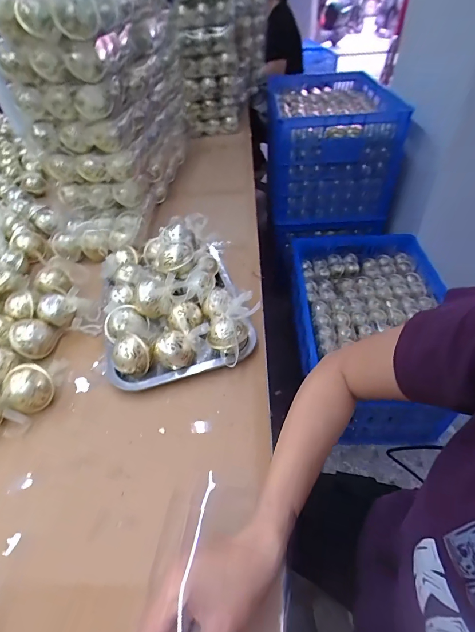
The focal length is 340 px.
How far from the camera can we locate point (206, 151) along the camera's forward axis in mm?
1136

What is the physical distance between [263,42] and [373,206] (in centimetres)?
83.3

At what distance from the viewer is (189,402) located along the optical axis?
44.4 centimetres

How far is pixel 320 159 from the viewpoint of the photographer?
1.339m

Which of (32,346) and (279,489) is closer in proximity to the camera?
(279,489)

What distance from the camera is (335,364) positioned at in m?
0.388

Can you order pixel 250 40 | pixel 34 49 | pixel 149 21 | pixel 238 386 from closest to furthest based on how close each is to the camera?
pixel 238 386, pixel 34 49, pixel 149 21, pixel 250 40

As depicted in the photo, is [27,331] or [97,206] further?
[97,206]

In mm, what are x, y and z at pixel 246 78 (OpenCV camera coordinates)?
(38, -965, 1399)

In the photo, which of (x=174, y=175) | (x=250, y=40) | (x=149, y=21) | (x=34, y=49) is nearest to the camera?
(x=34, y=49)

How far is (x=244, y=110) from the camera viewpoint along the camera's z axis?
4.102 feet

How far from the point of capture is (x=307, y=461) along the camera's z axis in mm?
340

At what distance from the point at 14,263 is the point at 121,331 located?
32.5 cm

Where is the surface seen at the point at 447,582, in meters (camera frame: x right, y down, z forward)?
(0.152, 0.194, 0.250)

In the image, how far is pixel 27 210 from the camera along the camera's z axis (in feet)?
2.576

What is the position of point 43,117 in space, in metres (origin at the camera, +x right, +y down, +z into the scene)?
(-0.347, -0.355, 0.615)

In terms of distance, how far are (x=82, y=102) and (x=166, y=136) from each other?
349mm

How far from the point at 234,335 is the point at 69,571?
0.979ft

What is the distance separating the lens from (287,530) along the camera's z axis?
309 mm

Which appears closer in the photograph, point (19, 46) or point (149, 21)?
point (19, 46)

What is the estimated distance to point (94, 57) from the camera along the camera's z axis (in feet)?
1.777

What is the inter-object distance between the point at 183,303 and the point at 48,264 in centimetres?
27.0

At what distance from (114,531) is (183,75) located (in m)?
1.196
